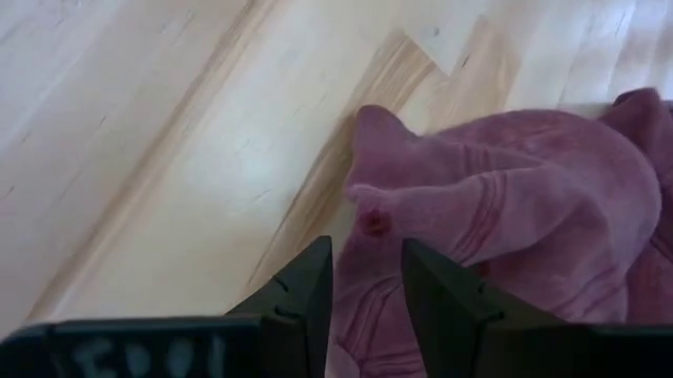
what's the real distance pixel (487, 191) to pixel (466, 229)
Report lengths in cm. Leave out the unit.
1.7
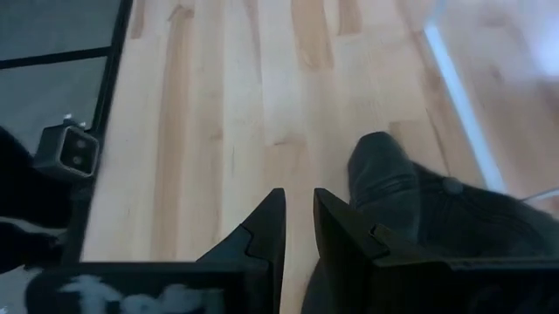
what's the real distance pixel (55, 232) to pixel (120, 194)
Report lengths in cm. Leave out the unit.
7.6
